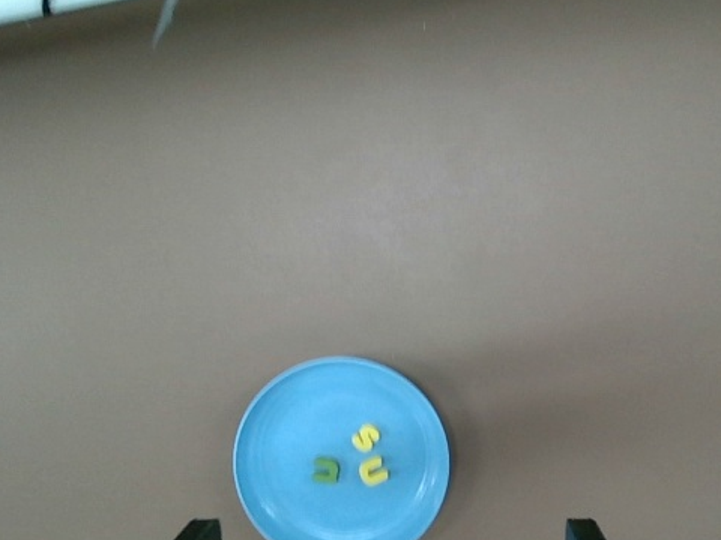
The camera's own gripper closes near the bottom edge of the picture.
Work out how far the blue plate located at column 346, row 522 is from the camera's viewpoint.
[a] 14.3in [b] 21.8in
[b] 21.8in
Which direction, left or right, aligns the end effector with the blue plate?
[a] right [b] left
[b] left
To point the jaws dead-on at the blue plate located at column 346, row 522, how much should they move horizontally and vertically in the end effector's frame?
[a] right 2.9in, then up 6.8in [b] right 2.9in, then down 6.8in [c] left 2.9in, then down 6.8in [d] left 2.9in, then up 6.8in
[c] left 2.9in, then down 6.8in
